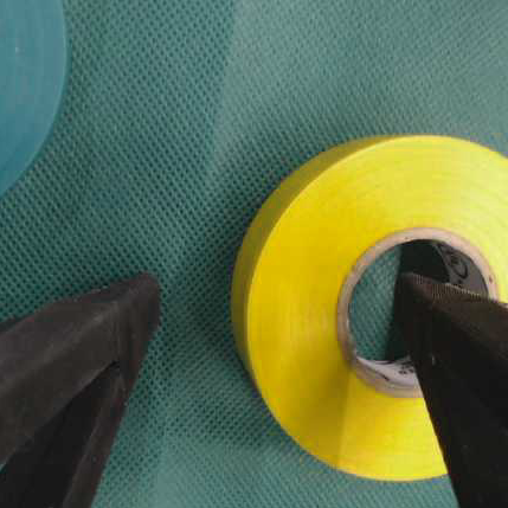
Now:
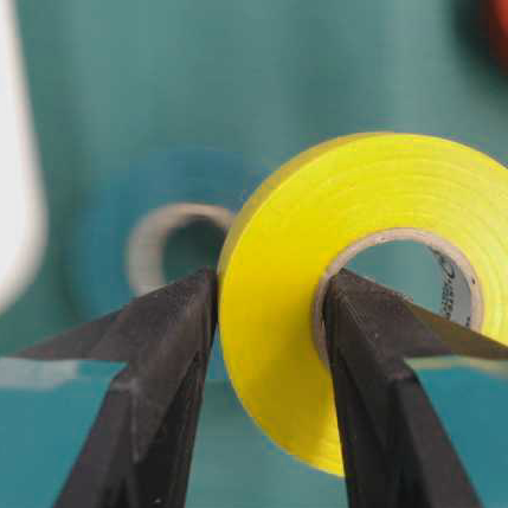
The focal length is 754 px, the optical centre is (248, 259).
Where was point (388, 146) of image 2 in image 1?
moved
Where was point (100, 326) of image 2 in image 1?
on the gripper
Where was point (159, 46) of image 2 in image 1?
out of view
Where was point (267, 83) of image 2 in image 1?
out of view
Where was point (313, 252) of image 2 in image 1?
moved
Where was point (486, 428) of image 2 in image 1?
on the gripper
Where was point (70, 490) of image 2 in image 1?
on the gripper
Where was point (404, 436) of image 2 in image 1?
on the gripper
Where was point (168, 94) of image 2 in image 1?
out of view
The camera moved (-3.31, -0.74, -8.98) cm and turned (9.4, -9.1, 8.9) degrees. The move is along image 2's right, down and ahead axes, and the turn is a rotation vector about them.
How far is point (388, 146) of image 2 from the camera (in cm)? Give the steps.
Match in image 1: it moved, so can't triangulate
Depth by eye ≈ 14.0 cm
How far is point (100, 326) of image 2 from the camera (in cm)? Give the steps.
Match in image 1: it moves with the camera, so can't triangulate
Depth by eye ≈ 11.8 cm
